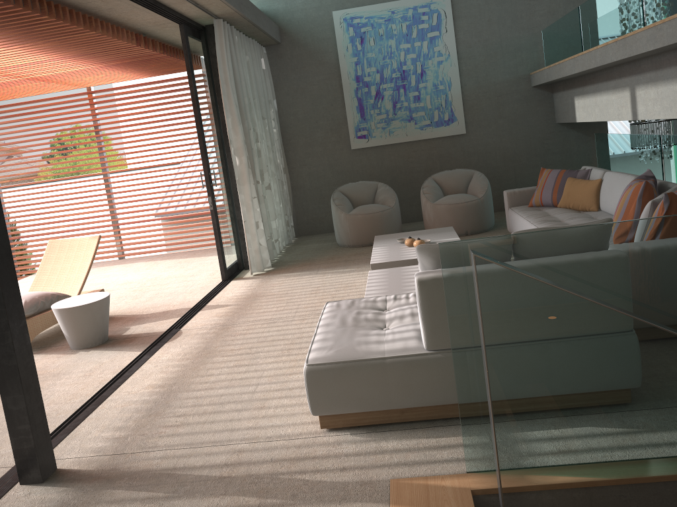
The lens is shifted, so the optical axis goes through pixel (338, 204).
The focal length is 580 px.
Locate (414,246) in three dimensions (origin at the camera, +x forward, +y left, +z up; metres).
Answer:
(5.77, -0.75, -0.42)

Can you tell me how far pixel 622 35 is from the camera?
5.07 m

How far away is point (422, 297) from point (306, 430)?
930mm

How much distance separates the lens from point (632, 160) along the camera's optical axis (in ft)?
23.8

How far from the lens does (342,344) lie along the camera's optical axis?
3.02 m

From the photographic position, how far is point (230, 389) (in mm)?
3629

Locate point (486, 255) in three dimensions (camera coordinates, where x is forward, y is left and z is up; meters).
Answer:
(2.13, -0.54, -0.19)

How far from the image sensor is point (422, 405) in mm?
2834

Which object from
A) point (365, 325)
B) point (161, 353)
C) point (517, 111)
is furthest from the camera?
point (517, 111)

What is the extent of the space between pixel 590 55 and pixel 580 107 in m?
1.55

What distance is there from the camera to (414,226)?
8523mm

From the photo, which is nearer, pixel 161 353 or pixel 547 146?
pixel 161 353

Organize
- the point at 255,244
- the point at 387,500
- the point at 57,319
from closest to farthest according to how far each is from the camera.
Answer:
the point at 387,500 < the point at 57,319 < the point at 255,244

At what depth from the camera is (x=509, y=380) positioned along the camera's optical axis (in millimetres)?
2357

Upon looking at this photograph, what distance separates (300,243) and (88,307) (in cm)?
390

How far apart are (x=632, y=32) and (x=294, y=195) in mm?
5386

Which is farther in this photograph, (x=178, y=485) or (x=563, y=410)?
(x=178, y=485)

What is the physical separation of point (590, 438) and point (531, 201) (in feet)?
13.8

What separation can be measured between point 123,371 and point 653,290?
3.48 m

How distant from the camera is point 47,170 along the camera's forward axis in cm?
943

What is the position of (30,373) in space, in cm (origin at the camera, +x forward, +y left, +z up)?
(284, 149, -82)

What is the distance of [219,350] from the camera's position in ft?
14.4

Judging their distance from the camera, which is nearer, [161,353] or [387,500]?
[387,500]
